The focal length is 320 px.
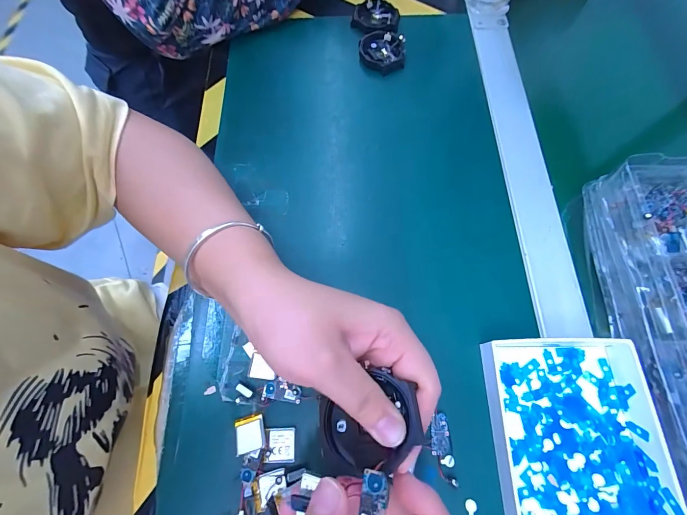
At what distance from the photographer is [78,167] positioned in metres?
0.217

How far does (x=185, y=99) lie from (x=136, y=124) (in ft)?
1.093

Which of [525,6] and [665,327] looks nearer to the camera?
[665,327]

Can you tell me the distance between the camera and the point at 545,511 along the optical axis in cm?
21.3

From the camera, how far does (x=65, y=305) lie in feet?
0.785

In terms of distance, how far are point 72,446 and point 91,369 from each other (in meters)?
0.051

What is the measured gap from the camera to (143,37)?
0.346 metres

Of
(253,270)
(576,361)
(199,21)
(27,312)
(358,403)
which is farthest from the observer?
(199,21)

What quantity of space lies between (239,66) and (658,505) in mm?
522

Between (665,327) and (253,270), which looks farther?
(665,327)

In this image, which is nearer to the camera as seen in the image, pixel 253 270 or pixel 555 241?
pixel 253 270

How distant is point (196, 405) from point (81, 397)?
8.0 cm

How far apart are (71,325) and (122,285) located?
209 mm

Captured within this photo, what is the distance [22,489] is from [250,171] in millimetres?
273

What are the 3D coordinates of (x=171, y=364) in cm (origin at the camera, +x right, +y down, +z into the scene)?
(-13.4, 8.3, 25.1)

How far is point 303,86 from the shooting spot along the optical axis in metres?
0.358

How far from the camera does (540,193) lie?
30.4cm

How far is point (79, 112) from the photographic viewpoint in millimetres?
220

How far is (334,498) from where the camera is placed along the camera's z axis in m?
0.138

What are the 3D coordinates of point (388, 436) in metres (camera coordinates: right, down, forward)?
(0.022, 0.085, 0.152)

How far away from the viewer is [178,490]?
22.1cm

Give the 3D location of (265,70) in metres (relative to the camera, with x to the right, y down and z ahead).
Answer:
(-0.089, -0.215, 0.369)

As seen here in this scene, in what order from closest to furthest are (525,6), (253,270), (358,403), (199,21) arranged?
(358,403)
(253,270)
(199,21)
(525,6)
